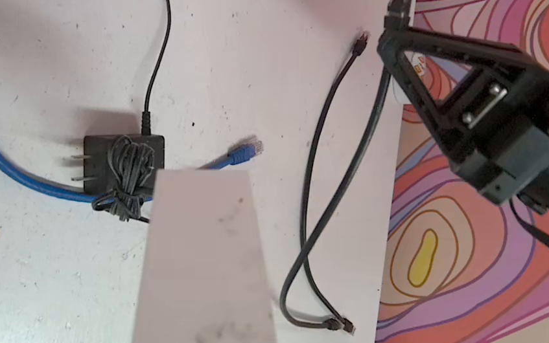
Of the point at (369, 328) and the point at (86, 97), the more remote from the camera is the point at (369, 328).
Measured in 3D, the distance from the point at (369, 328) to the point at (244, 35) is 52 cm.
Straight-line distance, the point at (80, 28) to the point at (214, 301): 23 cm.
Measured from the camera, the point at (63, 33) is 24 cm away.
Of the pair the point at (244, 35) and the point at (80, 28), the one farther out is the point at (244, 35).
